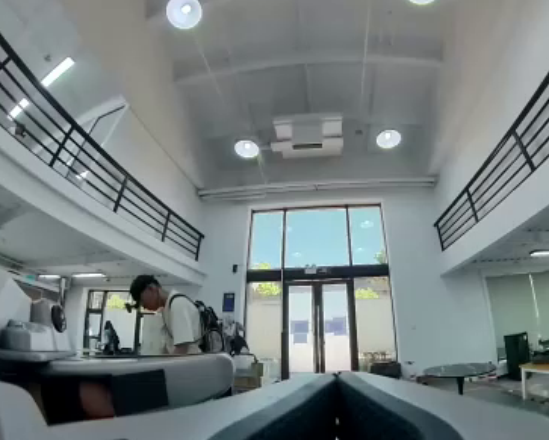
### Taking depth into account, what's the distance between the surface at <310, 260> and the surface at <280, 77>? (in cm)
Approximately 386 cm

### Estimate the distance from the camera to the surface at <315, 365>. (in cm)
Approximately 403 cm

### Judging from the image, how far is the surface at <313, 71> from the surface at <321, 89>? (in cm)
Approximately 41 cm

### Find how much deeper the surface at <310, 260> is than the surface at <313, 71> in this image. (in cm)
Approximately 101 cm

